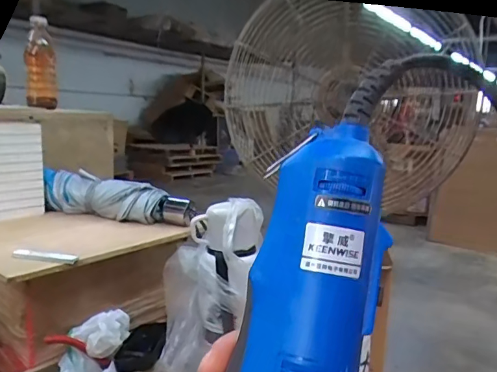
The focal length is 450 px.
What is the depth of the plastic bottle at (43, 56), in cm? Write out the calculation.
Endpoints: (36, 15), (43, 107)
Physical size ≈ 19.7 cm
Apparent size = √((43 − 36)² + (107 − 15)²) = 92 px
Depth = focal length × physical size ÷ apparent size = 450 × 19.7 ÷ 92 = 96.4 cm
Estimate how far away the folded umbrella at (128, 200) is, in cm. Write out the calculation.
Endpoints: (44, 187), (194, 208)
Physical size ≈ 24.3 cm
Apparent size = √((194 − 44)² + (208 − 187)²) = 151 px
Depth = focal length × physical size ÷ apparent size = 450 × 24.3 ÷ 151 = 72.4 cm
